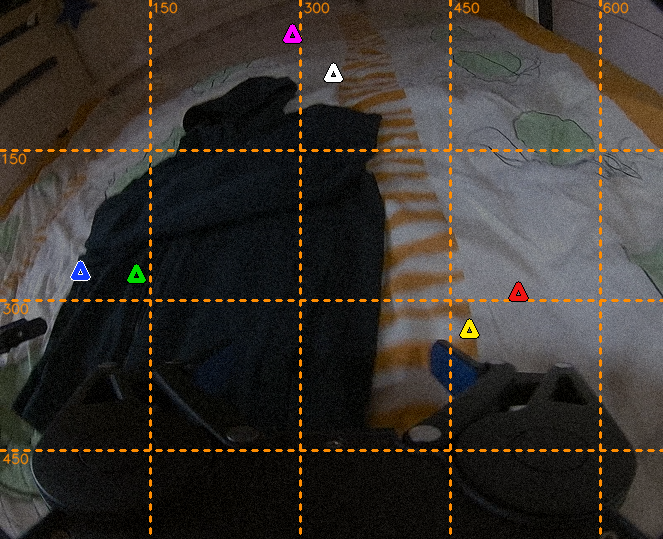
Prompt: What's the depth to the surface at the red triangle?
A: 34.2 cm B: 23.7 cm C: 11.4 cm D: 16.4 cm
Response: D

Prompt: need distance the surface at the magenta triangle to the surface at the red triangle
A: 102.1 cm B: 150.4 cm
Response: A

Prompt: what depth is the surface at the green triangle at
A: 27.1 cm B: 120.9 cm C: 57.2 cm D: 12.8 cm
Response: A

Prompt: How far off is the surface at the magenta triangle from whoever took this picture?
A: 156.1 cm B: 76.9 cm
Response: B

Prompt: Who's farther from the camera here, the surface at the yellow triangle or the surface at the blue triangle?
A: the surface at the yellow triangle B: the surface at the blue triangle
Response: B

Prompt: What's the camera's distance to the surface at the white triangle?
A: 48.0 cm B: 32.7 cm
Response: A

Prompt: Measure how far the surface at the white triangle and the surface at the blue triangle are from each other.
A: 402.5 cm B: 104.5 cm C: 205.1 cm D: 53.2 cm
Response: D

